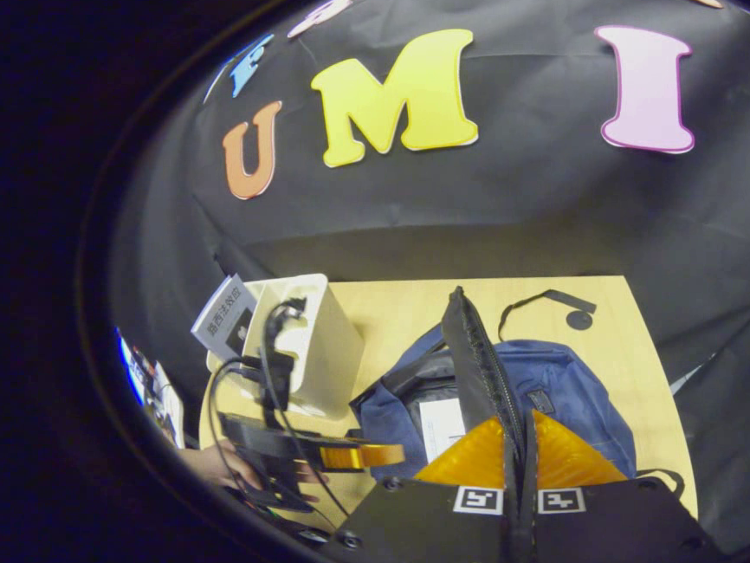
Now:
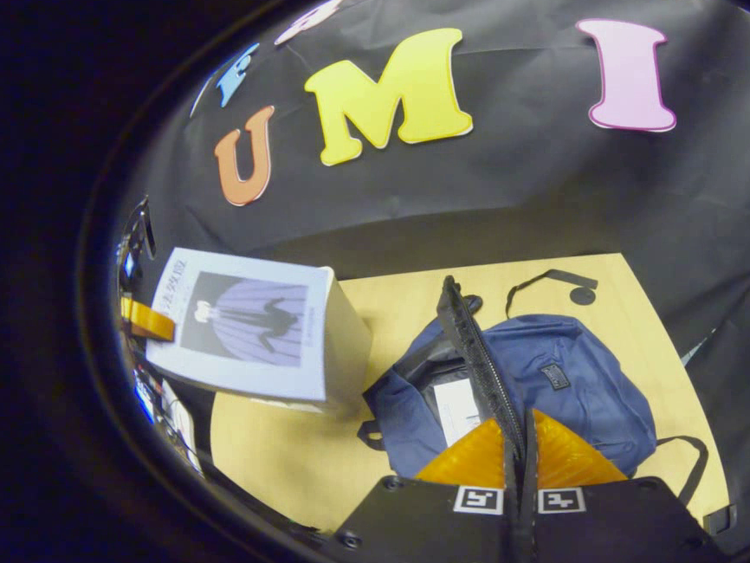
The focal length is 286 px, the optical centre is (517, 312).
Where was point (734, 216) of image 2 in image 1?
[744, 245]
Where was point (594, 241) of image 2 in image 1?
[596, 262]
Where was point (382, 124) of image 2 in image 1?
[385, 128]
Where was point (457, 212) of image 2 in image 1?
[457, 225]
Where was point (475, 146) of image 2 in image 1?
[480, 158]
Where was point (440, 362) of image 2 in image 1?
[428, 379]
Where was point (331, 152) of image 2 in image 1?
[334, 153]
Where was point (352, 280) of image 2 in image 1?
[348, 283]
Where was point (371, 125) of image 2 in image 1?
[375, 128]
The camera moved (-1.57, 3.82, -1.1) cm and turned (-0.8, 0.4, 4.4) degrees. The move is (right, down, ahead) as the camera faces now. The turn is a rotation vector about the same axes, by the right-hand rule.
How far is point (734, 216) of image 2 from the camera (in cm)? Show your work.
Same point in image 1: (744, 245)
Lens distortion: too large to triangulate
Depth by eye ≈ 48.7 cm
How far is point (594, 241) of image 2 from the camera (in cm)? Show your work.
Same point in image 1: (596, 262)
Lens distortion: too large to triangulate
Depth by eye ≈ 64.7 cm
